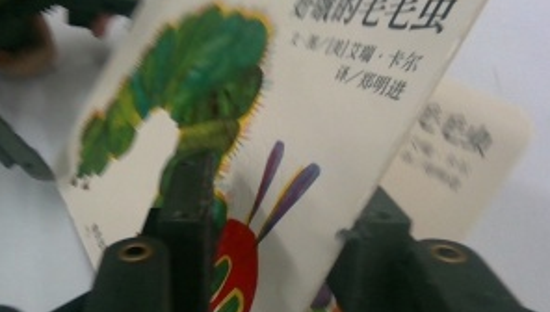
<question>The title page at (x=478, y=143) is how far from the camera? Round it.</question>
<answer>approx. 20 cm</answer>
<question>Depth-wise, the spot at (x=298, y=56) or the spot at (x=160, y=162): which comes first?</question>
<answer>the spot at (x=298, y=56)</answer>
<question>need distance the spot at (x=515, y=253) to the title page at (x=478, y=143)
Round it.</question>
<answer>approx. 5 cm</answer>
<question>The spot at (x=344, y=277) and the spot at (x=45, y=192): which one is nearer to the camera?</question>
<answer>the spot at (x=344, y=277)</answer>
